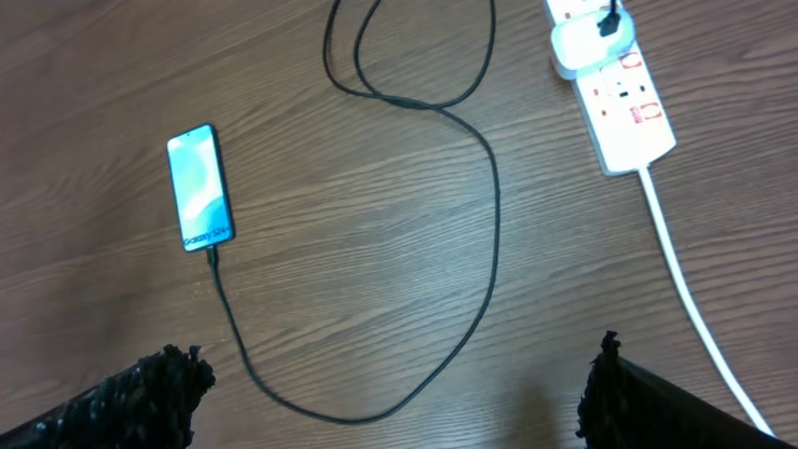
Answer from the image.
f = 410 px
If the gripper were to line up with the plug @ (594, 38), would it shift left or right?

right

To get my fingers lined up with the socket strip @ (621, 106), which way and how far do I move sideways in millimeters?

right 215 millimetres

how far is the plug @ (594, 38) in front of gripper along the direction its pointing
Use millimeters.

334 millimetres

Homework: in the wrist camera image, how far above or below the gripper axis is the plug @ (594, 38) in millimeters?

up 72 millimetres

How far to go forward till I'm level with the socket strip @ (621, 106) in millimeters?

327 millimetres

